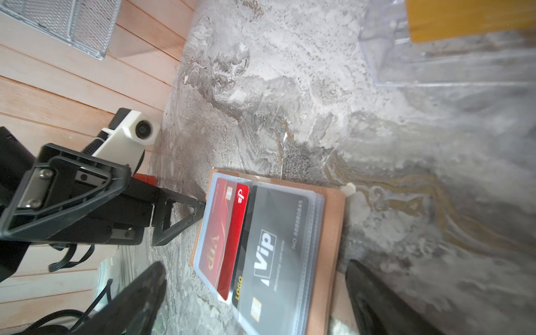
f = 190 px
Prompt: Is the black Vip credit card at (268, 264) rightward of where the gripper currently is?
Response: yep

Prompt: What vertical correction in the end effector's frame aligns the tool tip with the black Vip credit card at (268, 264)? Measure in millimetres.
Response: down: 25

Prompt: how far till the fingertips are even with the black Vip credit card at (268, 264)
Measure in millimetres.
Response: 22

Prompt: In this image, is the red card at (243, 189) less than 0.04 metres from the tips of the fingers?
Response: nope

